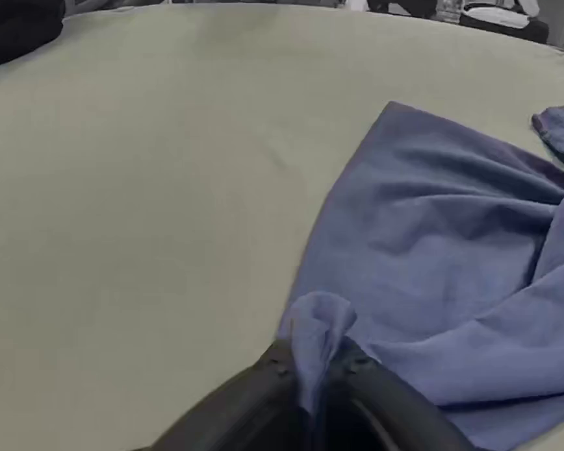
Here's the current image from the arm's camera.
Question: Say the depth of the point at [158, 150].
Options: 301 mm | 180 mm
Answer: 301 mm

Question: Tell me how far it is between the point at [502, 147] and the point at [531, 100].
Options: 232 mm | 134 mm
Answer: 232 mm

Question: Please determine how far apart the point at [158, 150] and the point at [87, 187] are.
Options: 70 mm | 103 mm | 47 mm
Answer: 70 mm

Question: What distance is the point at [502, 147] from the camera at?
Options: 568 mm | 280 mm
Answer: 280 mm

Question: Let me know the depth of the point at [87, 187].
Options: 413 mm | 262 mm | 652 mm
Answer: 262 mm

Question: Please report the distance between the lens and the point at [104, 163].
Options: 1364 mm | 287 mm | 625 mm | 131 mm
Answer: 287 mm

